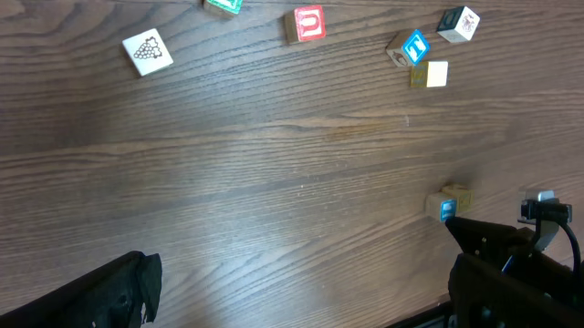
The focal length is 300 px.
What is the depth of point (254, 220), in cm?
36.0
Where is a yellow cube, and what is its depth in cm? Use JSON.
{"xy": [431, 71], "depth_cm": 35.8}
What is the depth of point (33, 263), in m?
0.285
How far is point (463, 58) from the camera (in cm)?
41.0
